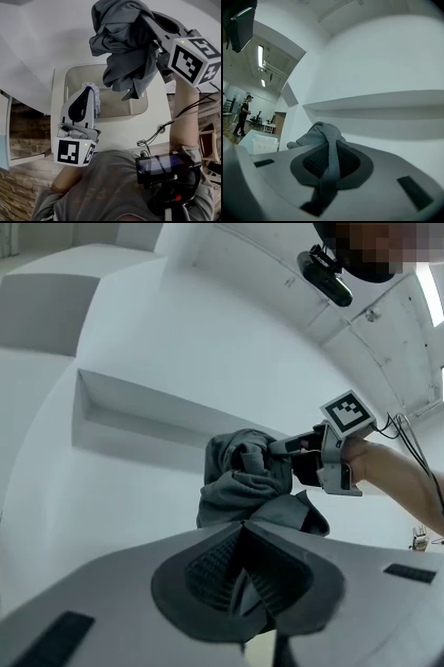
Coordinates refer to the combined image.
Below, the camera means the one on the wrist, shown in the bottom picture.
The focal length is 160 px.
the garment at (242,478) camera depth: 208 mm
lens-to-point (125,358) distance: 375 mm
true distance the garment at (242,478) to point (148,366): 393 mm
point (132,469) / point (351,431) distance: 519 mm
more distant: point (355,456) or point (148,366): point (148,366)
point (132,469)/point (379,367) farther from lens: point (379,367)
sensor-to-point (351,431) distance: 196 mm
point (311,453) depth (from camera): 261 mm
